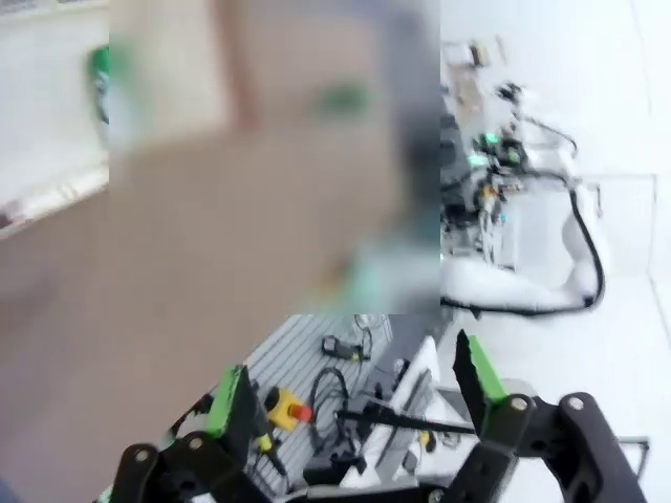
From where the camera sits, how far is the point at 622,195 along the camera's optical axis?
11.301ft

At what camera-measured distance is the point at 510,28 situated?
3275mm

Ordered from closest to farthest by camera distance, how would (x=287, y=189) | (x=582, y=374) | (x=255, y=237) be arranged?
(x=255, y=237)
(x=287, y=189)
(x=582, y=374)

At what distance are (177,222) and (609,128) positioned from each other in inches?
172.58

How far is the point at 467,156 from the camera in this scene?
7.837 feet

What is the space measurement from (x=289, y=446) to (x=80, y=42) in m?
0.972

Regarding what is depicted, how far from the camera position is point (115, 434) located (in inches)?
15.98

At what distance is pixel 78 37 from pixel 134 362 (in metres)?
0.432

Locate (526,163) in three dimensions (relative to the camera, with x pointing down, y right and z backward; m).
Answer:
(-0.268, 0.548, -0.977)

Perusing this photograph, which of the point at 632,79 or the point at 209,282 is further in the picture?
the point at 632,79

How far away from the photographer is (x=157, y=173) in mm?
474

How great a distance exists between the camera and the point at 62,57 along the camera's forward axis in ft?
1.083

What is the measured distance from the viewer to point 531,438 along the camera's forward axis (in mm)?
89

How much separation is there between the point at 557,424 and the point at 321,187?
29.09 inches

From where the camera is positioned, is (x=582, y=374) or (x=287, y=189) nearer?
(x=287, y=189)

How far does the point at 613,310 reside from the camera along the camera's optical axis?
3.399 m

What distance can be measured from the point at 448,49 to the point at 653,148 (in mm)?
2748

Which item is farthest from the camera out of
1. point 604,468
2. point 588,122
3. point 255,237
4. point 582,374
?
point 588,122

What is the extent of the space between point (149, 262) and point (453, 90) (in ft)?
8.030

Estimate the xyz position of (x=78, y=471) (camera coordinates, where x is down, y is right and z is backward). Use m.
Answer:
(0.271, -0.326, -0.348)

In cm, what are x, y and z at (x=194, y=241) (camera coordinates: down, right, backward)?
(-2.3, -20.6, -53.1)

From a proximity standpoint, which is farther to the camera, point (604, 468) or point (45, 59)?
point (45, 59)

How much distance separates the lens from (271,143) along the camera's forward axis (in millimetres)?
662
